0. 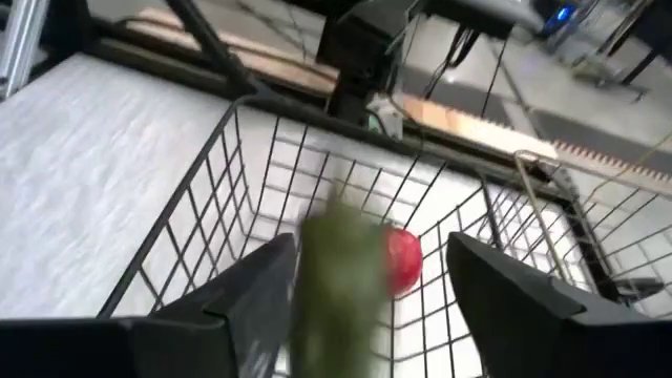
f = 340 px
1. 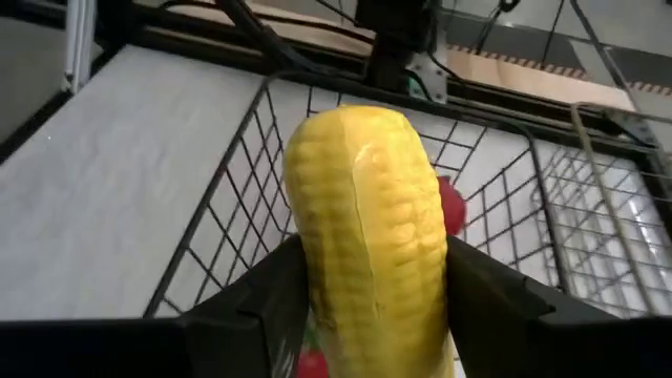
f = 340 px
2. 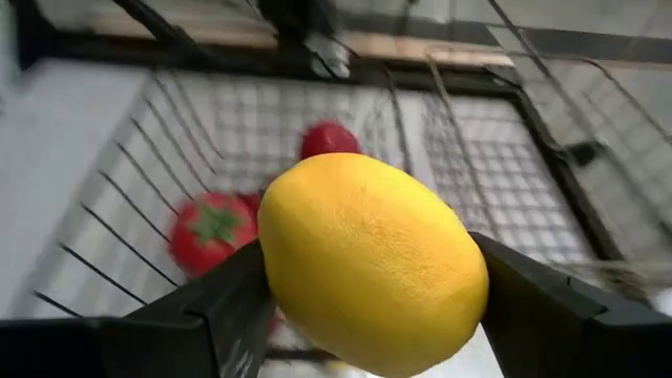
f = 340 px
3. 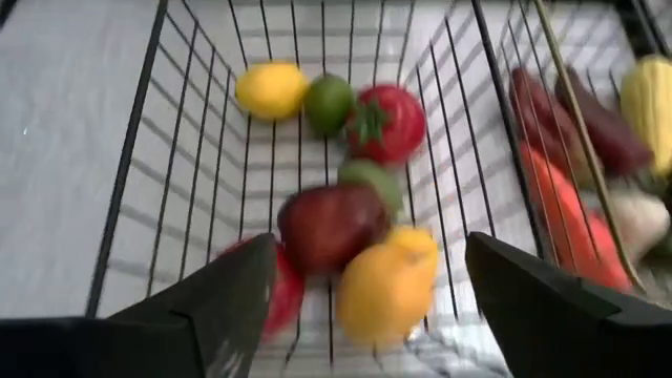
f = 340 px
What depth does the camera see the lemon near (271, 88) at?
~0.303 metres
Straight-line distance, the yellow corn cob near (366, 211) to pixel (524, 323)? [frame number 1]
~0.041 metres
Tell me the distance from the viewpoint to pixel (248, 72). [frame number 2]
~0.536 metres
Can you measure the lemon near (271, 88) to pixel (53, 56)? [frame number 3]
~0.274 metres
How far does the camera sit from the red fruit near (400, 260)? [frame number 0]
~0.294 metres
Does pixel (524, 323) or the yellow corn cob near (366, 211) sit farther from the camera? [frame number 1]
The yellow corn cob near (366, 211)
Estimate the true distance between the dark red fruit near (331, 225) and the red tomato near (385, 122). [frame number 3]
~0.100 metres
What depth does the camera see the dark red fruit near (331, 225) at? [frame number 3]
~0.222 metres
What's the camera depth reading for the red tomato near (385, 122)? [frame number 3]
~0.271 metres
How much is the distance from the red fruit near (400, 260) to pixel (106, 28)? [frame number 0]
~0.510 metres
